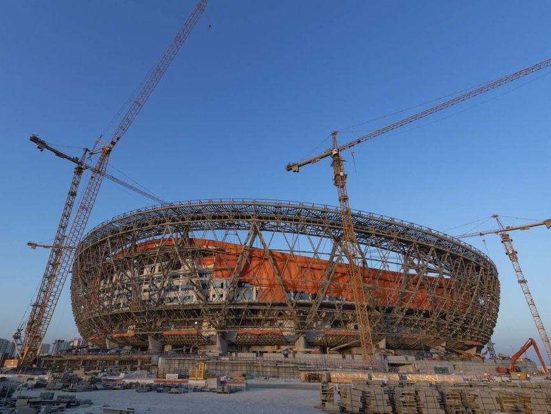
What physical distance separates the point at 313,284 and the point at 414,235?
18788mm

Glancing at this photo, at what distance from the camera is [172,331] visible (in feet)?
142

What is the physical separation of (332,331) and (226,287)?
15226 millimetres

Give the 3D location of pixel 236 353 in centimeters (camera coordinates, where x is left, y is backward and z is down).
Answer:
(485, -4023, 1800)

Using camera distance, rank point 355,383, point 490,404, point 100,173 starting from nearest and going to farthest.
point 490,404 < point 355,383 < point 100,173

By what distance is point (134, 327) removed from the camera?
4549 cm

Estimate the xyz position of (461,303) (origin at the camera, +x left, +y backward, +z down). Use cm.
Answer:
(-2954, -5447, 1544)

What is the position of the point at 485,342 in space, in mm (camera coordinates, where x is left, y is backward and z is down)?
(-38798, -63376, 25235)

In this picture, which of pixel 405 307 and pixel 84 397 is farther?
pixel 405 307

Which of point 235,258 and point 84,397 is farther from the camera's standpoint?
point 235,258

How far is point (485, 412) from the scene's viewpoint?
1323 centimetres

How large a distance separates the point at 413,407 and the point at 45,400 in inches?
637

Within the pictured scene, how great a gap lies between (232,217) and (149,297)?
51.8 feet

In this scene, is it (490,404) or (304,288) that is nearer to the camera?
(490,404)

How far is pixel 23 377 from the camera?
2973 centimetres

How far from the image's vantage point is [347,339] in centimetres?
4545

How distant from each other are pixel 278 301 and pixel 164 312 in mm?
15636

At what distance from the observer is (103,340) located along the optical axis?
5178 cm

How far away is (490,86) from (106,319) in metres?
71.6

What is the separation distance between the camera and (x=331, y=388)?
656 inches

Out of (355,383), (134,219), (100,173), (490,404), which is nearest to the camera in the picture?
(490,404)

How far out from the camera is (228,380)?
26.0 meters

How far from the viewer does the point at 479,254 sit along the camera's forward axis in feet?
199
